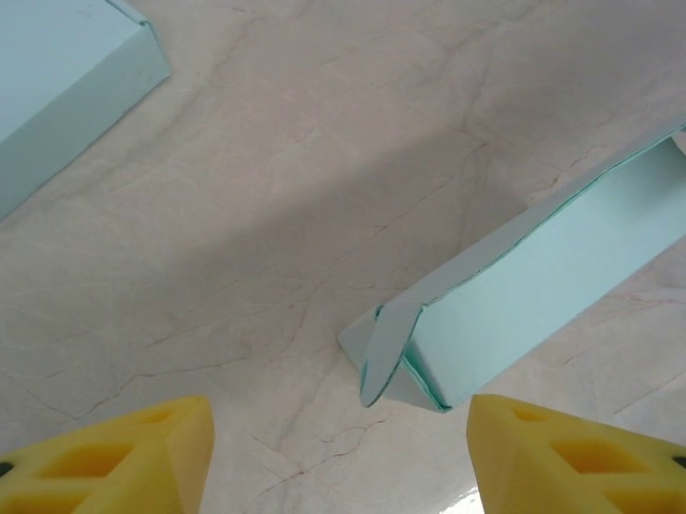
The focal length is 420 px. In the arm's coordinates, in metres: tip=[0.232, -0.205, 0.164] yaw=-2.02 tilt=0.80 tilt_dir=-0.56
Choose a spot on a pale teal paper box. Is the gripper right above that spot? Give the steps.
Pale teal paper box: pixel (79, 59)
Spot straight below the gripper: (307, 410)
Error right in the image ≈ -0.132 m
Error up in the image ≈ 0.183 m
Image right, in the arm's axes = (cos(yaw), sin(yaw)) = (cos(-2.02), sin(-2.02)) = (-0.434, -0.901)
Image up, in the arm's axes = (-sin(yaw), cos(yaw)) = (0.901, -0.434)
Move = error right * image right + error up * image up = -0.132 * (-0.434, -0.901) + 0.183 * (0.901, -0.434) = (0.222, 0.040) m
New position = tip + move = (0.232, -0.205) + (0.222, 0.040) = (0.454, -0.165) m
Distance to move = sqrt(0.222^2 + 0.040^2) = 0.226 m
Lined up (within 0.02 m)? 0.226 >= 0.02, so no
